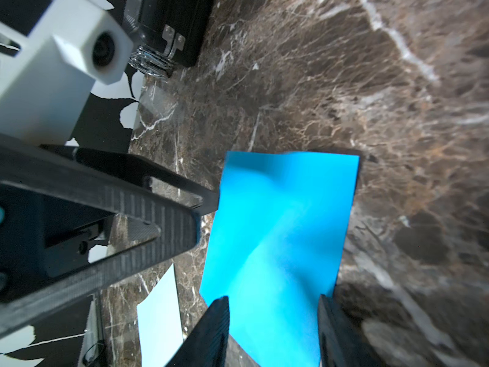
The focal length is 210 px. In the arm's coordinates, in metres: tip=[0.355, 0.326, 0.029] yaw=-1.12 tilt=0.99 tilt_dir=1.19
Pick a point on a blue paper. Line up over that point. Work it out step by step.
Blue paper: pixel (278, 230)
Where the gripper would land: (296, 298)
Error right in the picture ≈ -0.012 m
Error up in the picture ≈ 0.032 m
Picture right, in the arm's axes = (cos(yaw), sin(yaw)) = (cos(-1.12), sin(-1.12)) = (0.436, -0.900)
Picture up, in the arm's axes = (-sin(yaw), cos(yaw)) = (0.900, 0.436)
Move = error right × picture right + error up × picture up = -0.012 × (0.436, -0.900) + 0.032 × (0.900, 0.436) = (0.024, 0.025) m
Goal = tip + move = (0.355, 0.326) + (0.024, 0.025) = (0.379, 0.351) m
Distance to move = √(0.024² + 0.025²) = 0.035 m
Lined up before moving (within 0.02 m)? 0.035 ≥ 0.02, so no
